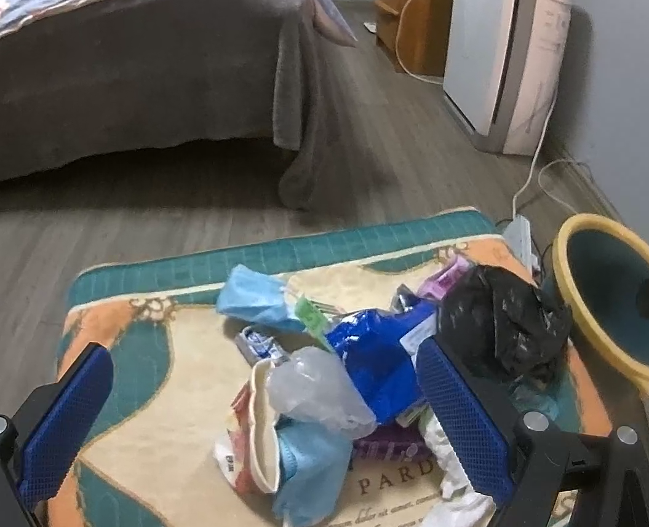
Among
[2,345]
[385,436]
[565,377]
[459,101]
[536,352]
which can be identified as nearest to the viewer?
[385,436]

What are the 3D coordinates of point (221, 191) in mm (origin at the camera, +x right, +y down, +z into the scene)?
(-235, -166, 840)

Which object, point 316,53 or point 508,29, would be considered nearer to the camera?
point 316,53

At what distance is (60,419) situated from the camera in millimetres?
68

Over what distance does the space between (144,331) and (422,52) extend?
5.059 feet

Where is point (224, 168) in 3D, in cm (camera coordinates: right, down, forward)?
(-24.7, -23.9, 90.4)

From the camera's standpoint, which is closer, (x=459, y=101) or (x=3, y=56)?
(x=3, y=56)

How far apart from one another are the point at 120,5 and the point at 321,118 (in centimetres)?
48.1

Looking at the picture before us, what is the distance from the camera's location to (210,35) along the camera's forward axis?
58.6 cm

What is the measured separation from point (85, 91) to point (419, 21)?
4.200ft

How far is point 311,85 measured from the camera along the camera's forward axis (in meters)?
0.661

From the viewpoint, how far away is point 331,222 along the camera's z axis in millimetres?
791

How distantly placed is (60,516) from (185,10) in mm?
770

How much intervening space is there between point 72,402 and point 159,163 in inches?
37.77

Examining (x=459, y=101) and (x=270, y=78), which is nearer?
(x=270, y=78)

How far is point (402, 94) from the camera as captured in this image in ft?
4.233

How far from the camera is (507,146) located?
102.6 centimetres

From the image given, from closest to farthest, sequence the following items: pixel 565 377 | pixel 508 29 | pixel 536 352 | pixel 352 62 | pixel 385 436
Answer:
pixel 385 436 → pixel 536 352 → pixel 565 377 → pixel 508 29 → pixel 352 62

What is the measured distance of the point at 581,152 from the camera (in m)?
0.887

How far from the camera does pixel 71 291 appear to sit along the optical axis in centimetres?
35.6

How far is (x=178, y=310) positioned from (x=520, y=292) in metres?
0.325

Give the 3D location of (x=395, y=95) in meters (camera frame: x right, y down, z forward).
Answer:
(0.276, -0.609, 1.280)

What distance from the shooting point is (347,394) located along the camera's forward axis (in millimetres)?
222
